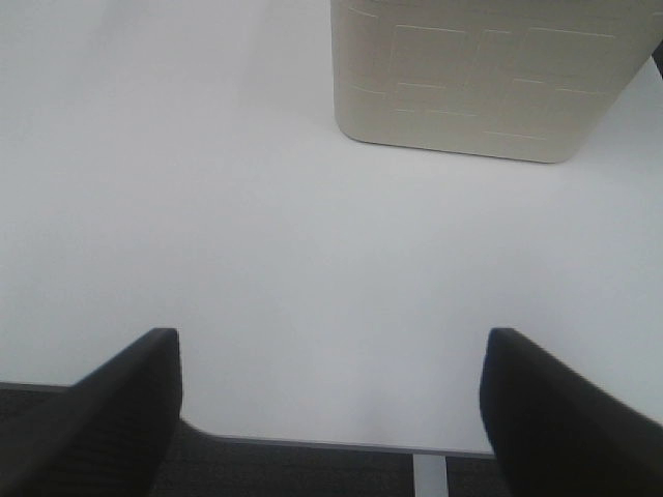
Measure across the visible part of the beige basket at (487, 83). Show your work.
True span: about 17.2 cm
Opposite edges: (334, 81), (630, 81)
Span in pixels = 630 - 334 = 296 px
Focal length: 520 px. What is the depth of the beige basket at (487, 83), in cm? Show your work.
Distance = focal length * true span / span in pixels = 520 * 17.2 / 296 = 30.2 cm
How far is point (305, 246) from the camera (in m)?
0.325
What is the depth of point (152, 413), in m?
0.102
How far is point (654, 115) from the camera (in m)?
0.417
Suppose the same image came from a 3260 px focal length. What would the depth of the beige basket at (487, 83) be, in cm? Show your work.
Distance = focal length * true span / span in pixels = 3260 * 17.2 / 296 = 189.4 cm
